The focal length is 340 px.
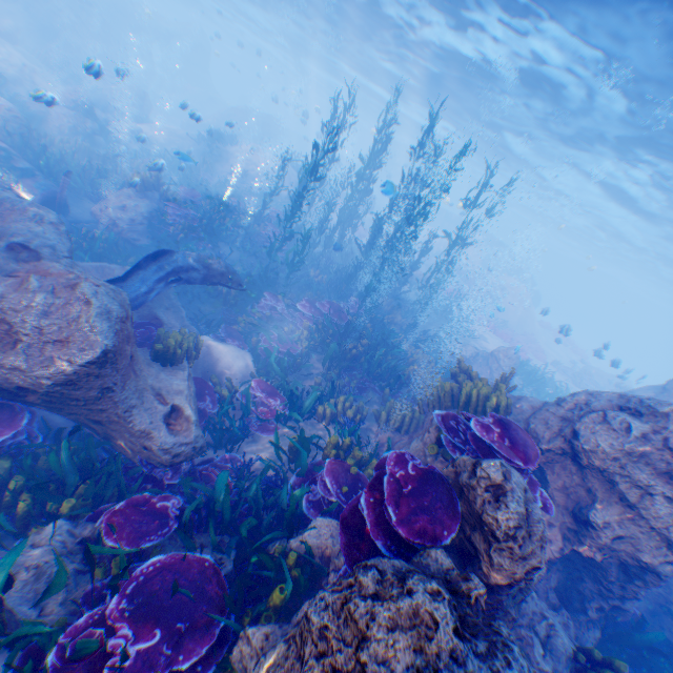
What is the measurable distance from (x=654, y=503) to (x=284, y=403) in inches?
251

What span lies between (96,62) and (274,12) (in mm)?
27855

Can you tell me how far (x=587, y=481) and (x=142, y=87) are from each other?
1874 inches

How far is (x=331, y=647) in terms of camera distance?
219cm

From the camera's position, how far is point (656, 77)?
1186 cm

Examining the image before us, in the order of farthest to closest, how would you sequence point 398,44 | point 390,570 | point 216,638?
point 398,44, point 216,638, point 390,570

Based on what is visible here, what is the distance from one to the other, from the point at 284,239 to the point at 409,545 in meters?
10.3

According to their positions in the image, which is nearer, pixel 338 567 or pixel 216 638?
pixel 216 638

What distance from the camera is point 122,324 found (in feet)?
16.2

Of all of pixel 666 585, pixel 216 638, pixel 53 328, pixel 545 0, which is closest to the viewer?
pixel 216 638

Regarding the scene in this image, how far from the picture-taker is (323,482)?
17.0ft

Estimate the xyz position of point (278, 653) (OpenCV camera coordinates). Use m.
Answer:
(-0.46, 2.48, 2.63)

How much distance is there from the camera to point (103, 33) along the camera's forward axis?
2806 cm

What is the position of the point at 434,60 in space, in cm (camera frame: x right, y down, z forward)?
(594, -1668, 2033)

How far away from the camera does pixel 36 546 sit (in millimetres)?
3605

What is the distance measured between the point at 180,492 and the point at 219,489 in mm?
829

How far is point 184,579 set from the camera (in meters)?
3.31

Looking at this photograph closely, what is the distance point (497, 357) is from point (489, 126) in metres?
20.2

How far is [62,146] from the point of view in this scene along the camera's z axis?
14.0 metres

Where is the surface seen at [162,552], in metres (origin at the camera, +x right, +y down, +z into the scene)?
(-2.02, 2.50, 3.90)

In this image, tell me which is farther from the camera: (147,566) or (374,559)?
(147,566)

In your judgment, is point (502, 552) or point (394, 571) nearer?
point (394, 571)

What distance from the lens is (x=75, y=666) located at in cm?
277
